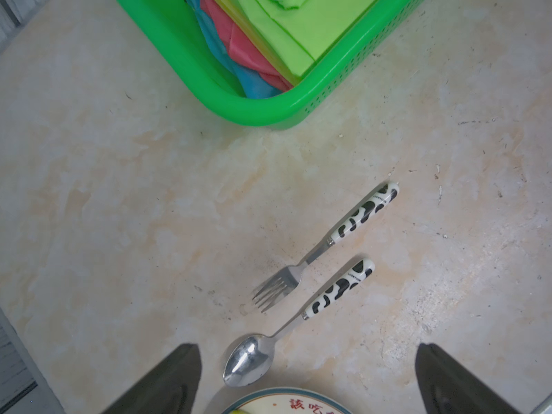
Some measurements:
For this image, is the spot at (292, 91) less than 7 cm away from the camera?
No.
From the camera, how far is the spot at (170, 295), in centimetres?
The camera is 26.2 cm from the spot at (170, 295).
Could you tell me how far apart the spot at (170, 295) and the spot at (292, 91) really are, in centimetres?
About 23.1 cm apart.
